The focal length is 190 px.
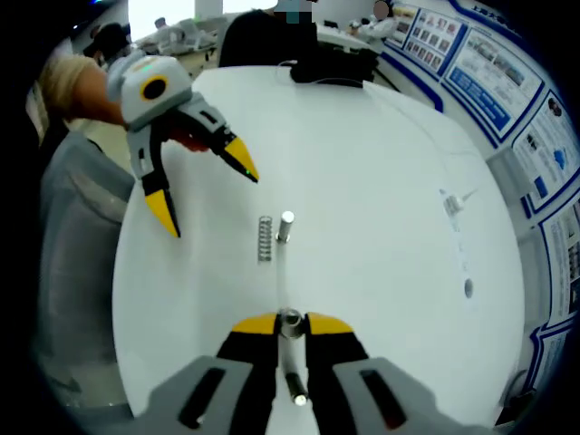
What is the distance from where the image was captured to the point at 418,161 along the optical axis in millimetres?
343

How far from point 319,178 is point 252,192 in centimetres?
10.0

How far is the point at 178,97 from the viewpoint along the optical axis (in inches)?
5.34

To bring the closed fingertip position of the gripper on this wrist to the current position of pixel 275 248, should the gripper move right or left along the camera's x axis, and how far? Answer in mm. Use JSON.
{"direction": "left", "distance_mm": 24}

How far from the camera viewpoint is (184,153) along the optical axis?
265 millimetres

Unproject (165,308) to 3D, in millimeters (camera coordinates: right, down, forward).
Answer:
(-151, 100, 172)

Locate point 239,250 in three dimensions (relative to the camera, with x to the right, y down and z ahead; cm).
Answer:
(-6.3, 3.2, 21.6)

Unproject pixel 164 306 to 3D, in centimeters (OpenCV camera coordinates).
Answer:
(-15.2, 9.8, 17.3)

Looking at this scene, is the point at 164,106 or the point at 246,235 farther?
the point at 246,235

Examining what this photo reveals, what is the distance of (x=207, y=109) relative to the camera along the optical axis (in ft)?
0.531

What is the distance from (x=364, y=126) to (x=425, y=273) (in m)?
0.318

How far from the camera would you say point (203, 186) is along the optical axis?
0.245 m

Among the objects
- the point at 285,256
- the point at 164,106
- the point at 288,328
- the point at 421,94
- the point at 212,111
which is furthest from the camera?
the point at 421,94

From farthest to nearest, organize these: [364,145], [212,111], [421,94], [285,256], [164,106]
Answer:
[421,94]
[364,145]
[285,256]
[212,111]
[164,106]

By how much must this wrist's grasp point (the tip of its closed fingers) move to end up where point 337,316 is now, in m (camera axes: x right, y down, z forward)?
(0.047, 0.046, 0.073)

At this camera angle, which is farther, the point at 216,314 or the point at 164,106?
the point at 216,314

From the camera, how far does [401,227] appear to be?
262 millimetres

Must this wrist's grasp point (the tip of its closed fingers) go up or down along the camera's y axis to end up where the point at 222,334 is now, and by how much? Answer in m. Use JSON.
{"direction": "down", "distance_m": 0.060}

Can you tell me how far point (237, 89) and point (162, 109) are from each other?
315mm

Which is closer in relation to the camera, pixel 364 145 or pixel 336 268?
pixel 336 268

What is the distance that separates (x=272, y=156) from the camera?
11.10 inches

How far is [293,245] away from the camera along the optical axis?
22.8 cm

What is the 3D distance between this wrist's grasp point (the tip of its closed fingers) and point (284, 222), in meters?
0.084

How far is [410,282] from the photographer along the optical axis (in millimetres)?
227

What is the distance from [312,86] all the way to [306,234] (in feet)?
1.374

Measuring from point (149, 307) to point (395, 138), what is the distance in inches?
21.43

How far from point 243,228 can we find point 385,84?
138.80 inches
